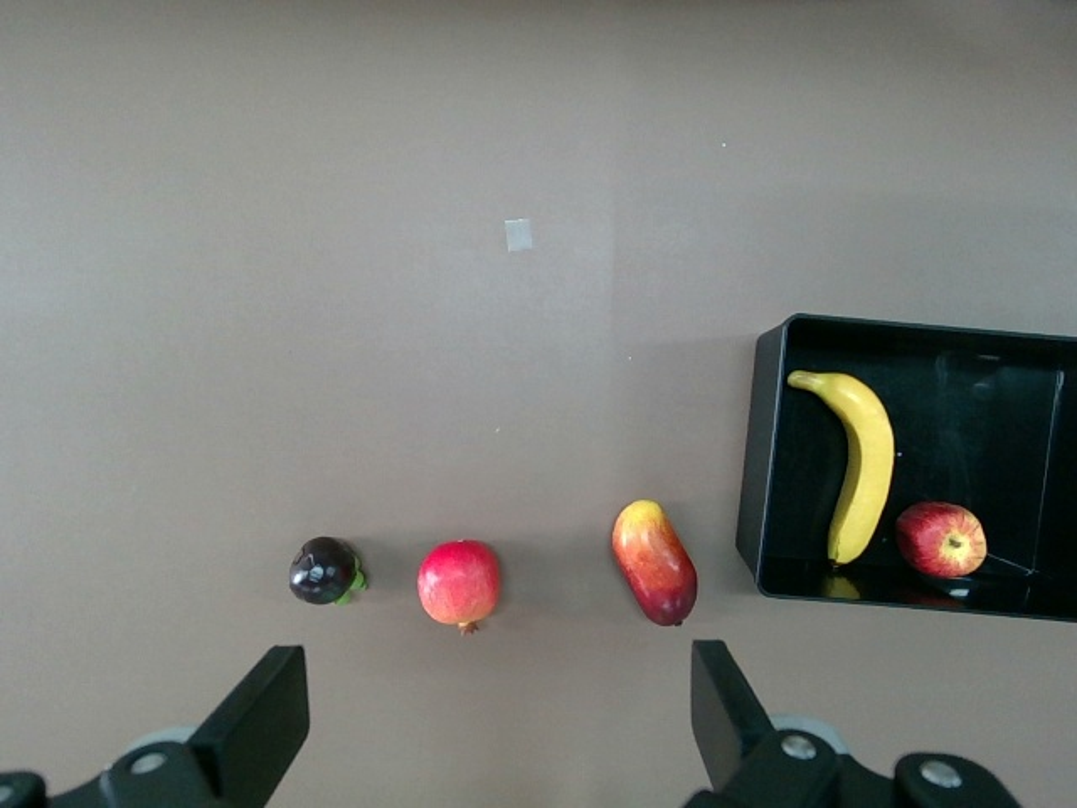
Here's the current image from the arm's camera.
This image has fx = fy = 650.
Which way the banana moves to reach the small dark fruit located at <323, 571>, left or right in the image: left.
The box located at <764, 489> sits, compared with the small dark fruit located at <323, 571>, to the right in the photo.
